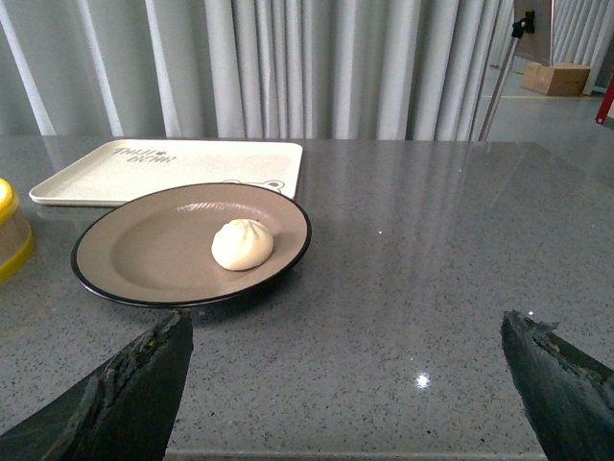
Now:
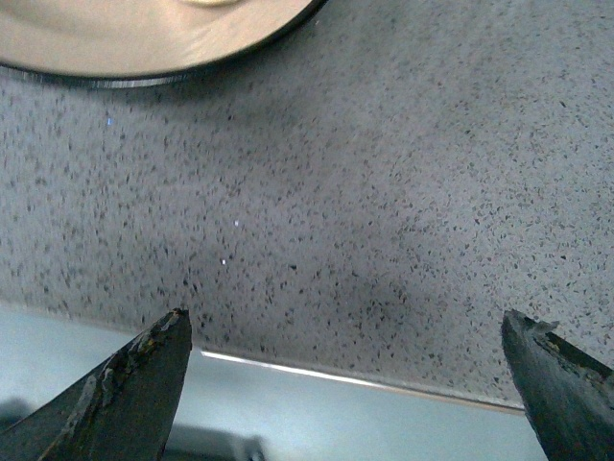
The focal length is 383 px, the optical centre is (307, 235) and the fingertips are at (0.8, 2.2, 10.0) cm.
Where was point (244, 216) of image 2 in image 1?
[281, 371]
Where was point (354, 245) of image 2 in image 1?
[354, 375]
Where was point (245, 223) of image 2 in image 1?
[282, 375]
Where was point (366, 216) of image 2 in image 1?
[357, 358]
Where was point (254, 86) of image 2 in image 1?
[274, 306]
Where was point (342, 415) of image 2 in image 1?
out of view
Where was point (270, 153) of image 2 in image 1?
[289, 336]
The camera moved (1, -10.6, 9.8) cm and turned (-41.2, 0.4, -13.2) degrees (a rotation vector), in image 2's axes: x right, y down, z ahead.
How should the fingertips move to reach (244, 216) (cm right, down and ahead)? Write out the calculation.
Same point in image 1: (281, 371)
Lens distortion: small
Corrected for the turn = (281, 371) rotated by (41.2, -0.4, 13.2) degrees = (280, 75)
Shift in y = 75 − 216 = -141 px
Pixels from centre = 75 − 235 = -160 px
Depth = (focal length × move down − pixels from centre × move ahead) / shift = (383 × (-10.6) − (-160) × 9.8) / (-141) = (-4059.8 − (-1568)) / (-141) = -2491.8 / (-141) = 17.7 cm
Right of the camera = (x − centre x) × depth / focal length = (244 − 307) × 17.7 / 383 = -2.9 cm
Down from the camera = (y − centre y) × depth / focal length = (216 − 235) × 17.7 / 383 = -0.9 cm
Offset = (right, down, depth) − fingertips = (-2.9, -0.9, 17.7) − (0.8, 2.2, 10.0) = (-3.7, -3.1, 7.7) cm
Between the fingers? no
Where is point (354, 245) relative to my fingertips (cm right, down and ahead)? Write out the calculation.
Same point in image 1: (354, 375)
Lens distortion: small
Corrected for the turn = (354, 375) rotated by (41.2, -0.4, 13.2) degrees = (351, 97)
Shift in y = 97 − 245 = -148 px
Pixels from centre = 97 − 235 = -138 px
Depth = (focal length × move down − pixels from centre × move ahead) / shift = (383 × (-10.6) − (-138) × 9.8) / (-148) = (-4059.8 − (-1352.4)) / (-148) = -2707.4 / (-148) = 18.3 cm
Right of the camera = (x − centre x) × depth / focal length = (354 − 307) × 18.3 / 383 = 2.2 cm
Down from the camera = (y − centre y) × depth / focal length = (245 − 235) × 18.3 / 383 = 0.5 cm
Offset = (right, down, depth) − fingertips = (2.2, 0.5, 18.3) − (0.8, 2.2, 10.0) = (1.4, -1.7, 8.3) cm
Between the fingers? no
